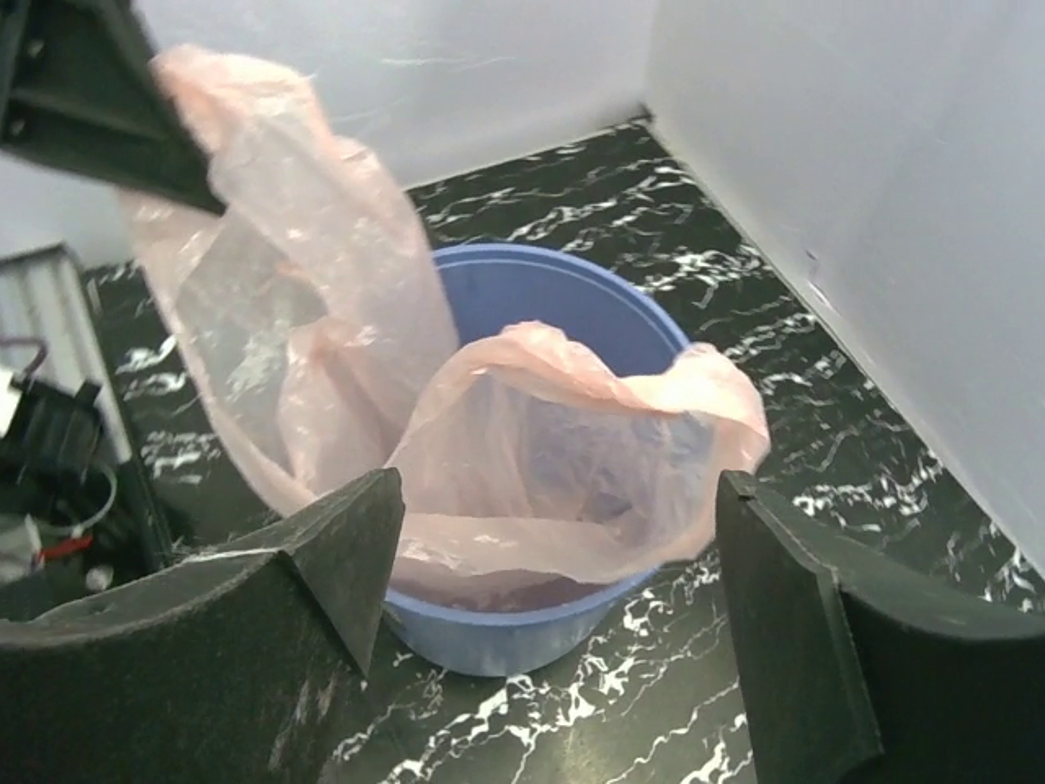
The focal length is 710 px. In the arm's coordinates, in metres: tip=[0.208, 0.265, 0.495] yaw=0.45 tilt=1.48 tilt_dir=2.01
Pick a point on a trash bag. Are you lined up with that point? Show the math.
Trash bag: pixel (293, 285)
Where the gripper would land if it went straight down: (507, 775)
Error right in the image ≈ -0.111 m
Error up in the image ≈ 0.150 m
Image right, in the arm's axes = (cos(yaw), sin(yaw)) = (cos(0.45), sin(0.45)) = (0.900, 0.435)
Image up, in the arm's axes = (-sin(yaw), cos(yaw)) = (-0.435, 0.900)
Move = error right * image right + error up * image up = -0.111 * (0.900, 0.435) + 0.150 * (-0.435, 0.900) = (-0.165, 0.087) m
New position = tip + move = (0.208, 0.265) + (-0.165, 0.087) = (0.043, 0.352) m
Distance to move = sqrt((-0.165)^2 + 0.087^2) = 0.187 m
Lined up (within 0.02 m)? 0.187 >= 0.02, so no
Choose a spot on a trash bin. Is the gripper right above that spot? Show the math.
Trash bin: pixel (515, 285)
Where the gripper would land if it went straight down: (507, 775)
Error right in the image ≈ -0.015 m
Error up in the image ≈ 0.265 m
Image right, in the arm's axes = (cos(yaw), sin(yaw)) = (cos(0.45), sin(0.45)) = (0.900, 0.435)
Image up, in the arm's axes = (-sin(yaw), cos(yaw)) = (-0.435, 0.900)
Move = error right * image right + error up * image up = -0.015 * (0.900, 0.435) + 0.265 * (-0.435, 0.900) = (-0.129, 0.232) m
New position = tip + move = (0.208, 0.265) + (-0.129, 0.232) = (0.079, 0.497) m
Distance to move = sqrt((-0.129)^2 + 0.232^2) = 0.265 m
Lined up (within 0.02 m)? 0.265 >= 0.02, so no
